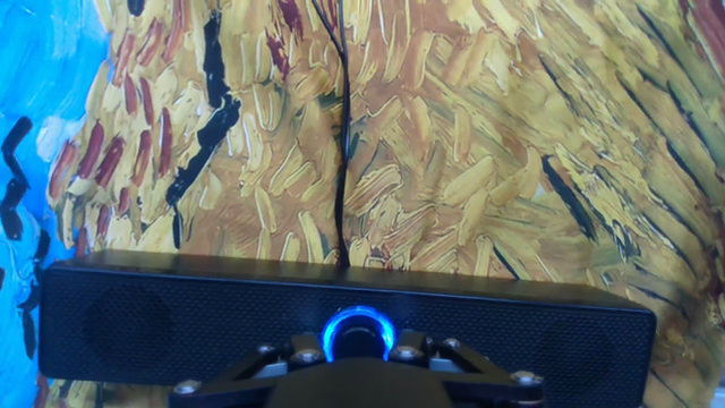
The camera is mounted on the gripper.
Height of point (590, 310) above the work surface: 5.5 centimeters
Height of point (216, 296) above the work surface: 5.6 centimeters
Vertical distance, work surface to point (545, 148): 0.0 centimeters
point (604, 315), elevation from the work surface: 5.5 centimeters
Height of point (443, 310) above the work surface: 5.5 centimeters
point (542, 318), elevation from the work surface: 5.5 centimeters
